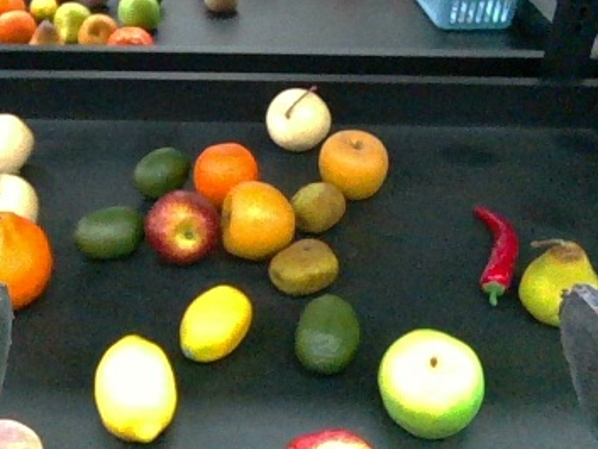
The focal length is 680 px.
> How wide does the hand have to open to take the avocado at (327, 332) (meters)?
0.057 m
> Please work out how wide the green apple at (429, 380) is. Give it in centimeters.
8.5 cm
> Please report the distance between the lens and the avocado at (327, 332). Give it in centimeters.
60.0 cm
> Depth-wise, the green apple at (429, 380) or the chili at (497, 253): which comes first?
the green apple
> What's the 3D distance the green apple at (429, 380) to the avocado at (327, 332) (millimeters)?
97 mm
